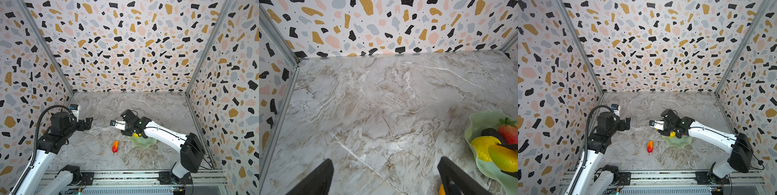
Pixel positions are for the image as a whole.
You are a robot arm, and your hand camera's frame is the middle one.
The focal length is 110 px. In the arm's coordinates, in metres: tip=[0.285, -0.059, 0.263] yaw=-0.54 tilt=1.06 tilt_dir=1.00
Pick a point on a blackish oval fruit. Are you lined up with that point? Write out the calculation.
Blackish oval fruit: pixel (491, 133)
Going straight down, the gripper lands at: (378, 176)
Gap right in the image ≈ 0.346 m
Gap up in the image ≈ 0.101 m
Image right, in the arm's axes = (cos(yaw), sin(yaw)) = (cos(-0.54), sin(-0.54)) = (0.858, -0.514)
Image up, in the arm's axes = (-sin(yaw), cos(yaw)) = (0.514, 0.858)
Move = gap right × image right + gap up × image up = 0.346 × (0.858, -0.514) + 0.101 × (0.514, 0.858) = (0.349, -0.091) m
New position = tip + move = (0.285, -0.059) + (0.349, -0.091) = (0.634, -0.150) m
Length of the move = √(0.349² + (-0.091)²) = 0.361 m
Lined up (within 0.02 m)? 0.361 ≥ 0.02, so no
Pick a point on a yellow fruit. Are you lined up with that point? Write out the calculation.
Yellow fruit: pixel (481, 148)
Going straight down, the gripper lands at: (378, 176)
Gap right in the image ≈ 0.288 m
Gap up in the image ≈ 0.060 m
Image right, in the arm's axes = (cos(yaw), sin(yaw)) = (cos(-0.54), sin(-0.54)) = (0.858, -0.514)
Image up, in the arm's axes = (-sin(yaw), cos(yaw)) = (0.514, 0.858)
Move = gap right × image right + gap up × image up = 0.288 × (0.858, -0.514) + 0.060 × (0.514, 0.858) = (0.278, -0.097) m
New position = tip + move = (0.285, -0.059) + (0.278, -0.097) = (0.563, -0.156) m
Length of the move = √(0.278² + (-0.097)²) = 0.294 m
Lined up (within 0.02 m)? 0.294 ≥ 0.02, so no
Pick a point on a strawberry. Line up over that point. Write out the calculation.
Strawberry: pixel (511, 133)
Going straight down, the gripper lands at: (378, 176)
Gap right in the image ≈ 0.387 m
Gap up in the image ≈ 0.096 m
Image right, in the arm's axes = (cos(yaw), sin(yaw)) = (cos(-0.54), sin(-0.54)) = (0.858, -0.514)
Image up, in the arm's axes = (-sin(yaw), cos(yaw)) = (0.514, 0.858)
Move = gap right × image right + gap up × image up = 0.387 × (0.858, -0.514) + 0.096 × (0.514, 0.858) = (0.381, -0.117) m
New position = tip + move = (0.285, -0.059) + (0.381, -0.117) = (0.666, -0.176) m
Length of the move = √(0.381² + (-0.117)²) = 0.399 m
Lined up before moving (within 0.02 m)? 0.399 ≥ 0.02, so no
